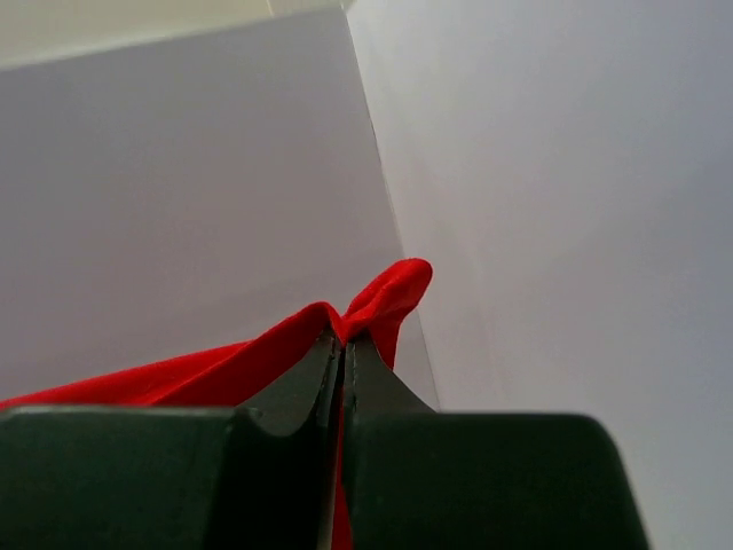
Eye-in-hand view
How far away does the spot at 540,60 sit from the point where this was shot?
40.4 cm
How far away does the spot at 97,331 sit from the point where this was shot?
69.8 cm
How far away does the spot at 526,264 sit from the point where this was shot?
50.4 cm
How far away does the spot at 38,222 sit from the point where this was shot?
65.2 cm
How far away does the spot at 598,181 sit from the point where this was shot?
37.9 cm
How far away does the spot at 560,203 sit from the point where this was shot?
42.7 cm
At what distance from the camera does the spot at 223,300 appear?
74.2 cm
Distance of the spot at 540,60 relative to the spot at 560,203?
13.2 cm
